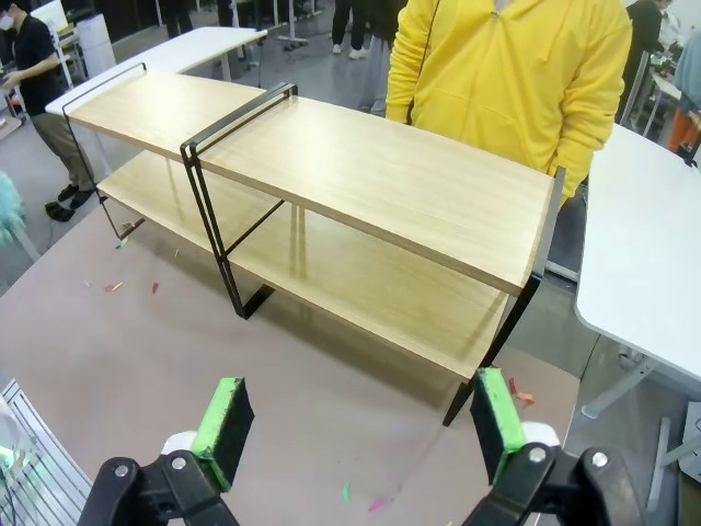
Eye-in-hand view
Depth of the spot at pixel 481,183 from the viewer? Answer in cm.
Roughly 41.9 centimeters.
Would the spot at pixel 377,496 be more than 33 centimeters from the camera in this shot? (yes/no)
yes
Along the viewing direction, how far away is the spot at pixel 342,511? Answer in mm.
The depth is 492 millimeters.
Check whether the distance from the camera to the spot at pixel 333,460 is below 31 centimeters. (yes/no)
no
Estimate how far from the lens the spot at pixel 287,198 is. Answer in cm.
I'd estimate 40.9 centimeters.
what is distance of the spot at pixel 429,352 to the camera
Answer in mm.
Its depth is about 486 millimeters.
